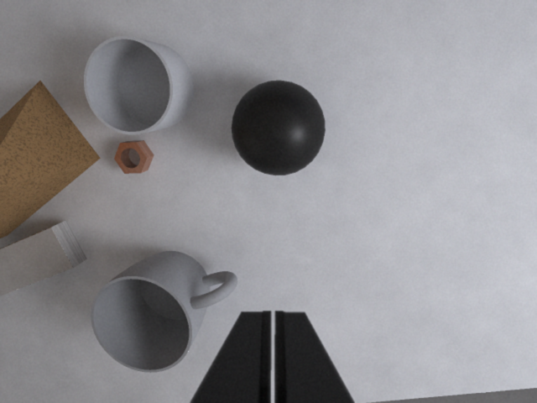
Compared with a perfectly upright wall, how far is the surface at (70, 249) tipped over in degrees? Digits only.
0

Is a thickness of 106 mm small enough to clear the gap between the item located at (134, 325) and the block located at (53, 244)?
Nope.

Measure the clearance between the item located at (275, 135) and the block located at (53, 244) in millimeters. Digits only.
187

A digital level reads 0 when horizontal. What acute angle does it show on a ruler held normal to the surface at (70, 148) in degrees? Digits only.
0

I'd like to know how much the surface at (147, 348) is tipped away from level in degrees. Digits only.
86

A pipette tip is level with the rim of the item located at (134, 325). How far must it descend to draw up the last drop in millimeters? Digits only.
64

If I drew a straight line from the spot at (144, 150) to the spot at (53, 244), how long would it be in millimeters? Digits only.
122

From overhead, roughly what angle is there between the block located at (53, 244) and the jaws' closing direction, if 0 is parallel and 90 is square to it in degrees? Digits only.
24

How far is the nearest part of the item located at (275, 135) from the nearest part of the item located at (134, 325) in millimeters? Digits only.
88

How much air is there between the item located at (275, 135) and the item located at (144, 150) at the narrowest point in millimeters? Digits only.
82

